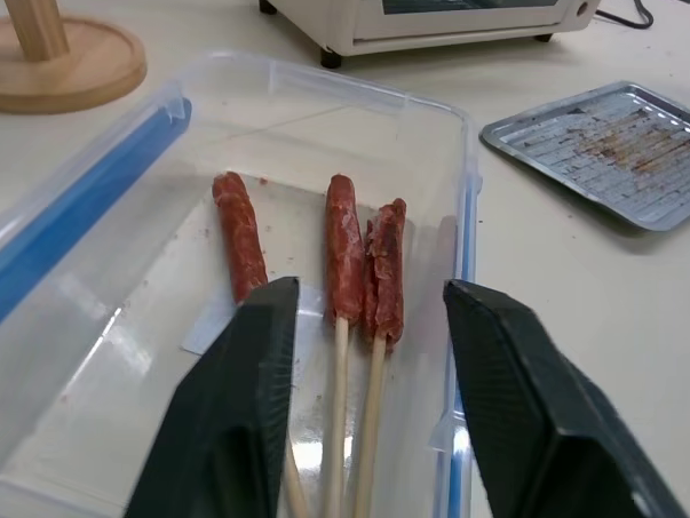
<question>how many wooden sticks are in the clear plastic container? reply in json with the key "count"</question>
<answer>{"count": 3}</answer>
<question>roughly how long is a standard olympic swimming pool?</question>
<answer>an olympic swimming pool is 50 metres long.</answer>
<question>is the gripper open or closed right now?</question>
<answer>the gripper is open.</answer>
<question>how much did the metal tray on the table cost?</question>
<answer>can't tell from the photo</answer>
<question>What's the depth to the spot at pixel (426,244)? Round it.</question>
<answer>23 cm.</answer>
